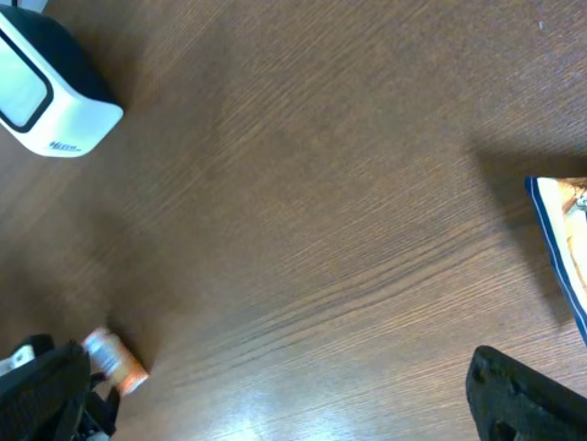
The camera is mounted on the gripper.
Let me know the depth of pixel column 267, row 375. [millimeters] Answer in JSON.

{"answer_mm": 399}

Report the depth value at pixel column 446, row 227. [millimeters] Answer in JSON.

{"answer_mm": 300}

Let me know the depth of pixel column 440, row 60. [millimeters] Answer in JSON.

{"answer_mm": 275}

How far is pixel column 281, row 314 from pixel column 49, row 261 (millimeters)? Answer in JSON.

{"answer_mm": 322}

